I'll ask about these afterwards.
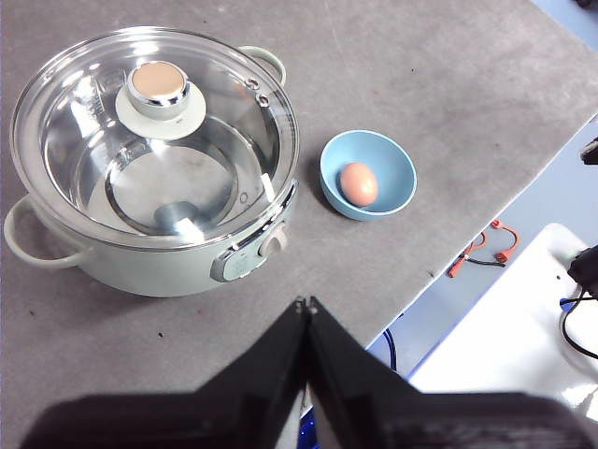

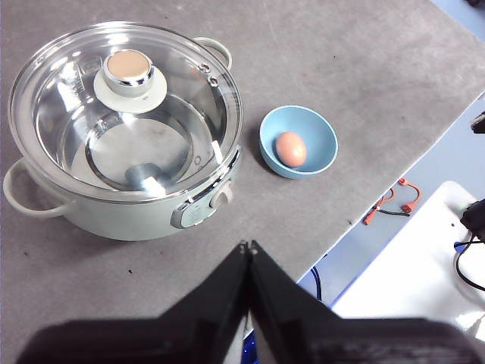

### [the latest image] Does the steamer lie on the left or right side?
left

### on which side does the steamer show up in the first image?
left

